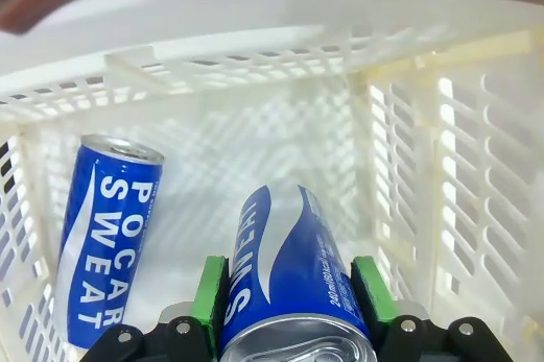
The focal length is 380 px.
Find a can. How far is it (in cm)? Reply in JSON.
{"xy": [296, 345], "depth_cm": 9.9}
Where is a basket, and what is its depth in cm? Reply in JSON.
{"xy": [434, 113], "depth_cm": 15.5}
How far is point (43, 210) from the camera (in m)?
0.233
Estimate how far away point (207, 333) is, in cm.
10.1
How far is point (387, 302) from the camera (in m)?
0.110
